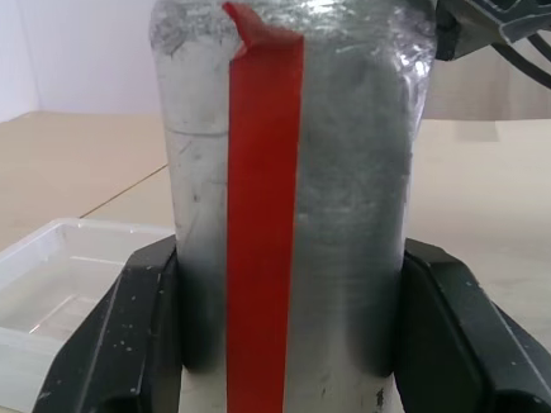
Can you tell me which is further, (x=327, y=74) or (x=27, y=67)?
(x=27, y=67)

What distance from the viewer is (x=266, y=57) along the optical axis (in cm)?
6.4

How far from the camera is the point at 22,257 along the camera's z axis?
25.6 cm

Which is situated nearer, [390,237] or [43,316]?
[390,237]

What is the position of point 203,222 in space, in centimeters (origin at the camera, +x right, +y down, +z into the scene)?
(-1.1, 0.2, 7.5)

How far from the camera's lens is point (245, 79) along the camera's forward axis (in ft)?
0.21

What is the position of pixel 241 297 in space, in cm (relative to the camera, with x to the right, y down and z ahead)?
(-0.5, 1.3, 7.3)

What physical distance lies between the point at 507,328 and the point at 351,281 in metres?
0.02

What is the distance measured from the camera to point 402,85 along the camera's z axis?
69 mm

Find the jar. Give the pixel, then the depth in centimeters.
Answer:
(284, 237), 7.0 centimeters

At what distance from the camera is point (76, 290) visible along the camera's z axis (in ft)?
0.94

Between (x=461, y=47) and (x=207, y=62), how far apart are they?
49 mm

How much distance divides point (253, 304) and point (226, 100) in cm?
2.9

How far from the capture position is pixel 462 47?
91 millimetres

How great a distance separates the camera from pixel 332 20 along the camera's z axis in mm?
64

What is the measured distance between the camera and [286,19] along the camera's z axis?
63mm
